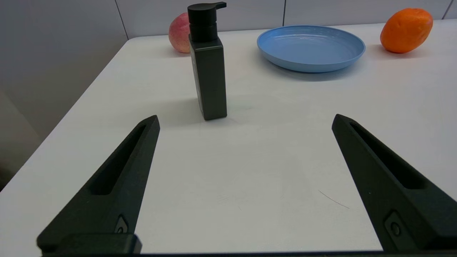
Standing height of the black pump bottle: 5.3 in
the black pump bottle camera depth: 10.0 in
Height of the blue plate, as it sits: 1.1 in
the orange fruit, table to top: 2.8 in
